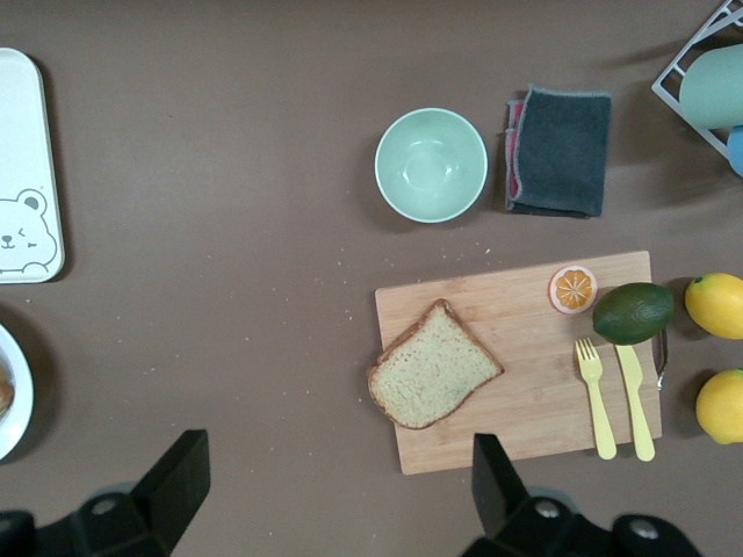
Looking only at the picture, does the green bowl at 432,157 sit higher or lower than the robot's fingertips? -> higher
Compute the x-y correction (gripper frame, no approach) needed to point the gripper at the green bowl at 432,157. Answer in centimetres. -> right by 8.1, up by 15.9
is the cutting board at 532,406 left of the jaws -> no
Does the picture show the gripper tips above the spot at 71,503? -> yes
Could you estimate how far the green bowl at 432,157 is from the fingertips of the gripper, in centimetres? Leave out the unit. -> 41.0
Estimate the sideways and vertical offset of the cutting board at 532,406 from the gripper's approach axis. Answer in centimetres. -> right by 20.9, down by 14.0
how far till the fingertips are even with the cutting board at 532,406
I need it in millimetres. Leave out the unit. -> 373
